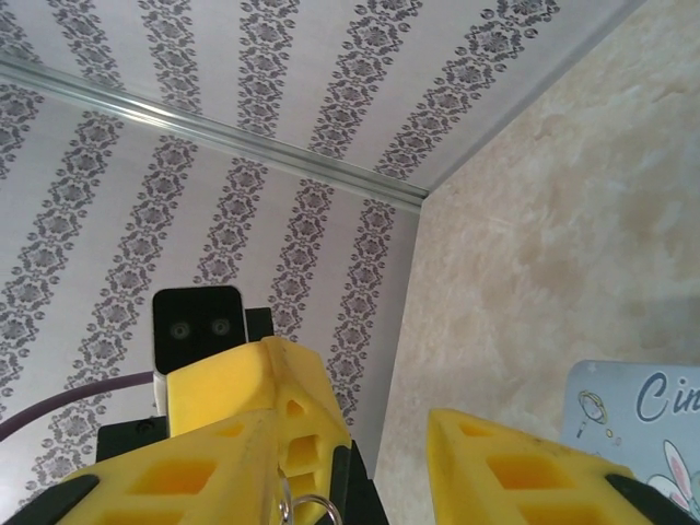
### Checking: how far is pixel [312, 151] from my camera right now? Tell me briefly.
Somewhere near 82.8 centimetres.

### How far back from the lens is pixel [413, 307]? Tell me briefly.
About 72.8 centimetres.

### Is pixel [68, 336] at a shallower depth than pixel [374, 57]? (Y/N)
N

